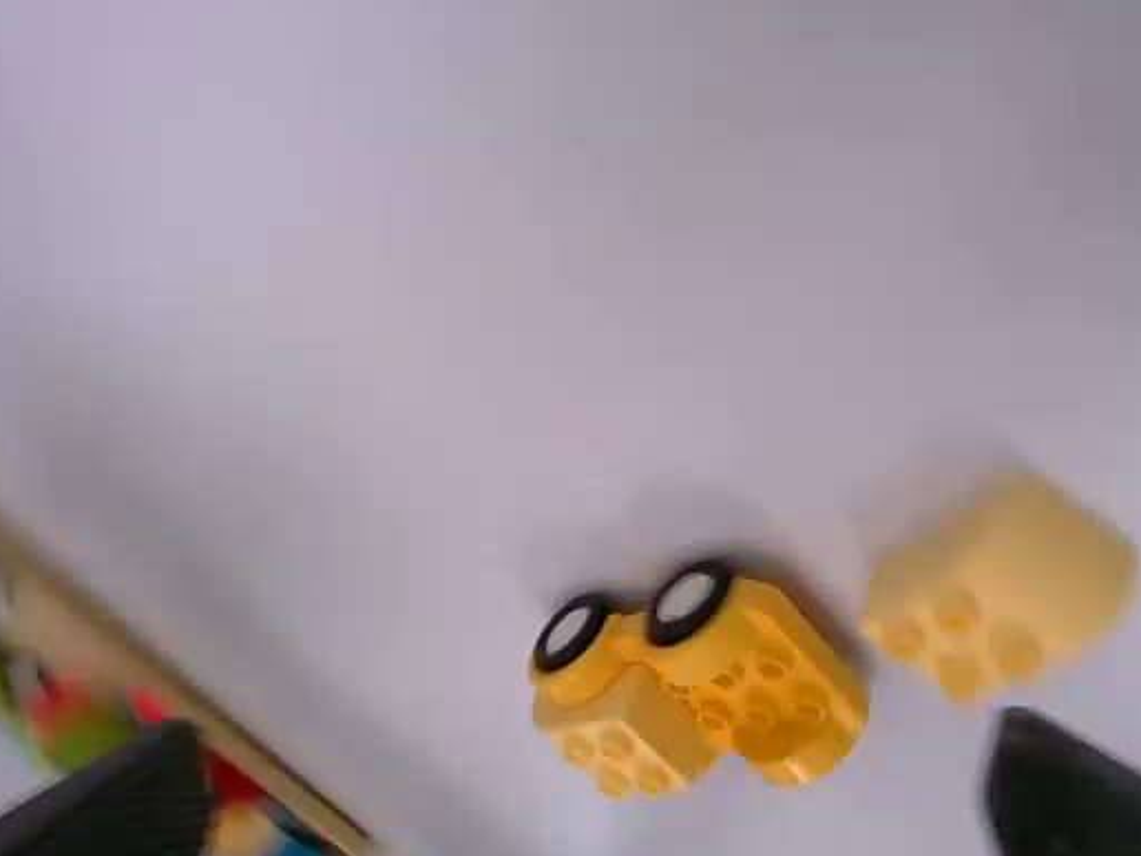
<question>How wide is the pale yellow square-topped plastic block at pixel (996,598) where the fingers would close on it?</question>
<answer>Maybe 0.037 metres.</answer>
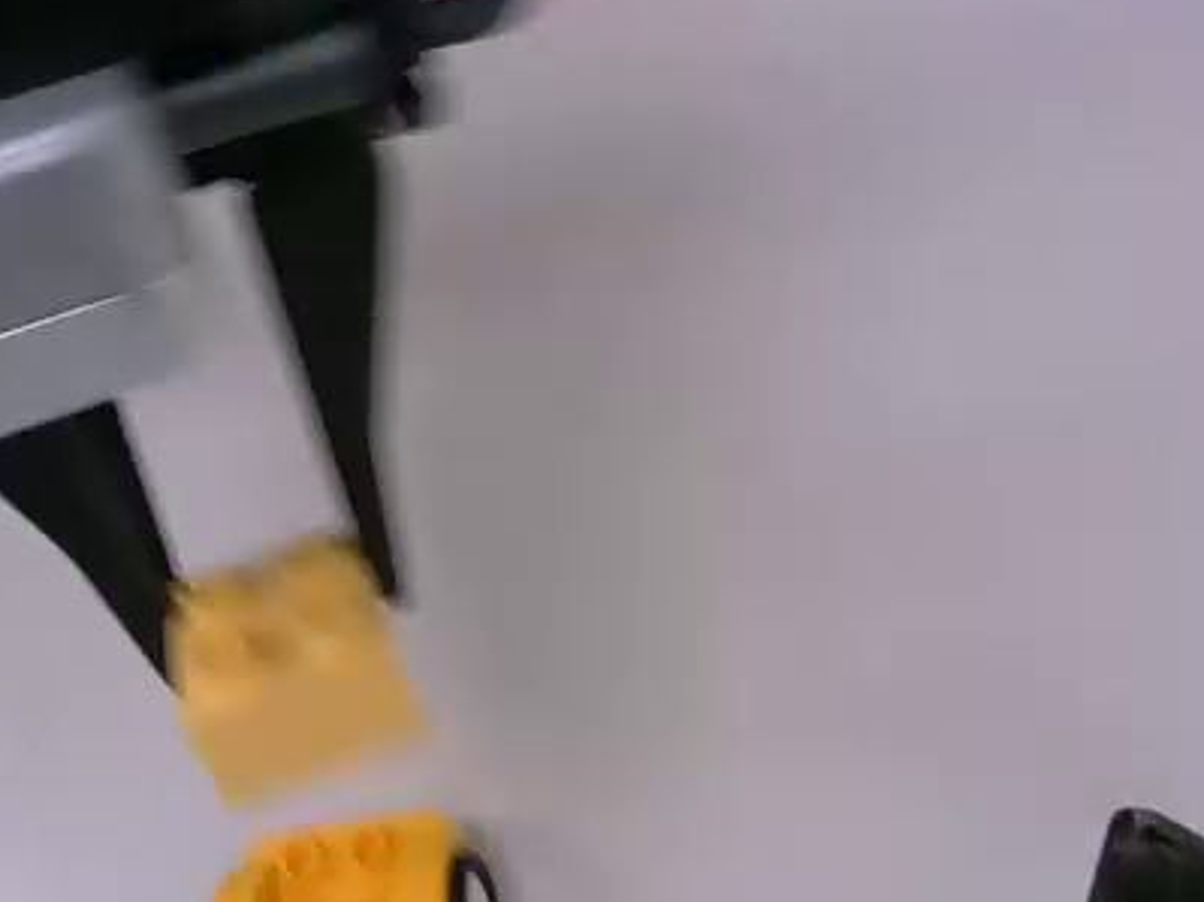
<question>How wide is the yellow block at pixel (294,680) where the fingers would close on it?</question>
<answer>Maybe 0.031 metres.</answer>
